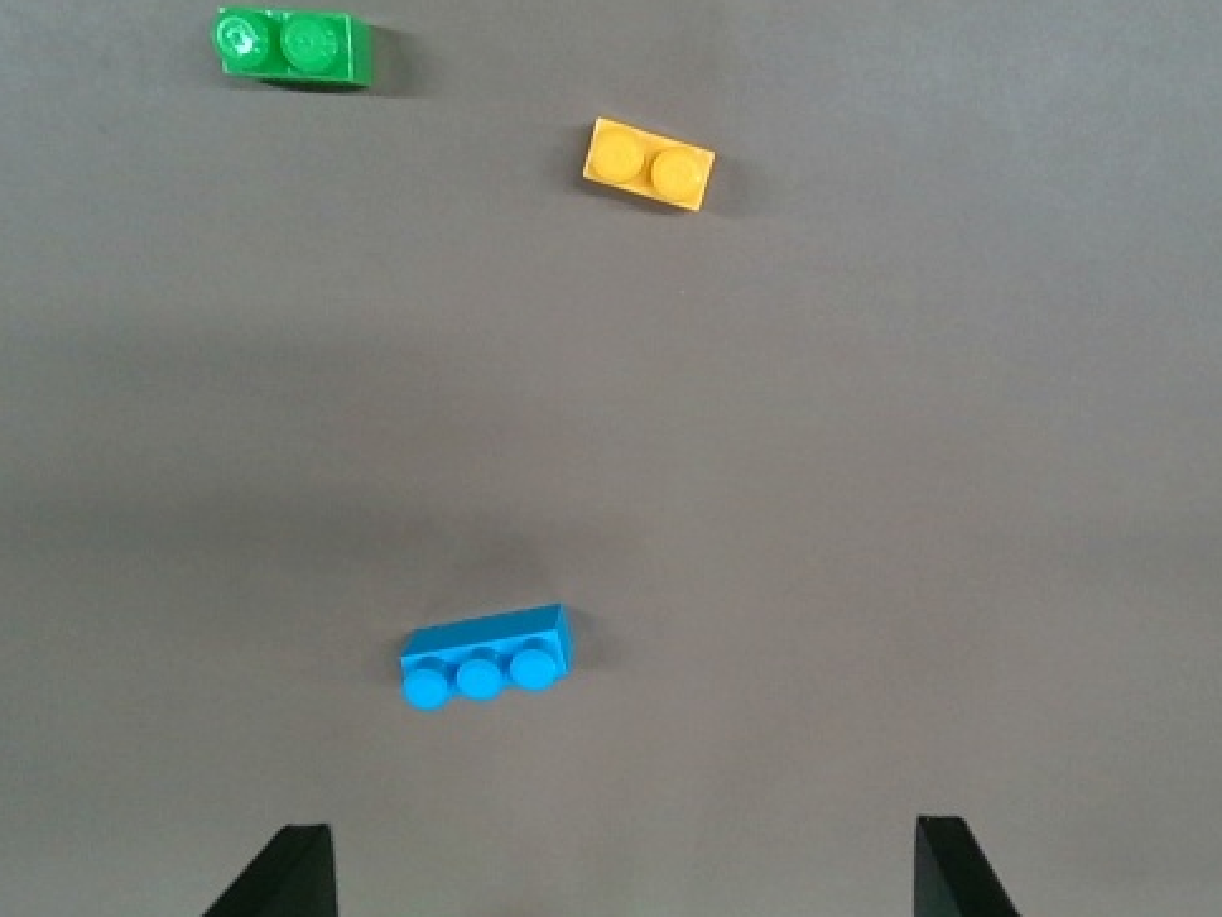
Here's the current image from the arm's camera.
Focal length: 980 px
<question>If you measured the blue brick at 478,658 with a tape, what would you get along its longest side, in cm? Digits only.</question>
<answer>9.9</answer>
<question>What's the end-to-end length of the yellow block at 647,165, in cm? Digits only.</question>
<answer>6.0</answer>
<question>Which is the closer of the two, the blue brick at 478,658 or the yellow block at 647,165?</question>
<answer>yellow block</answer>
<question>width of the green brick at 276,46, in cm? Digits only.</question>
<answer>3.2</answer>
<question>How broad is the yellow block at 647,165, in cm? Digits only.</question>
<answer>3.1</answer>
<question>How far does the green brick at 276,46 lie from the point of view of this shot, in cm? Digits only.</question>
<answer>46.6</answer>
